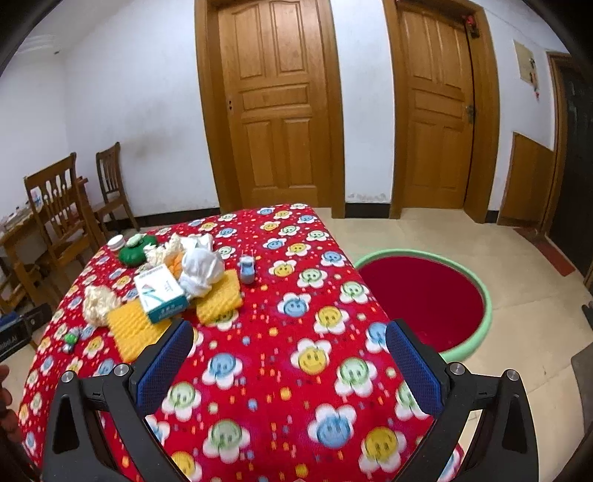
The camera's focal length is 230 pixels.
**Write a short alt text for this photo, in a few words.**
Gripper facing a cluttered, flower-patterned table indoors

**what is distance of the carton at (159, 289) to the camera**
0.22 m

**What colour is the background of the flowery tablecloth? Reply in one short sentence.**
The tablecloth's background is red.

**Depth reading at the small blue toy at (247, 269)?**
0.29 m

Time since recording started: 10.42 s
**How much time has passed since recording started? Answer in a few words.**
10.42 s

**Could you figure out which of the white crumpled wad at (201, 272) and the spot at pixel (318, 107) is farther away?**
the spot at pixel (318, 107)

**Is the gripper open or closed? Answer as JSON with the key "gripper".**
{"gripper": "open"}

**What distance separates the spot at pixel (321, 213) from the camera?**
1.78 m

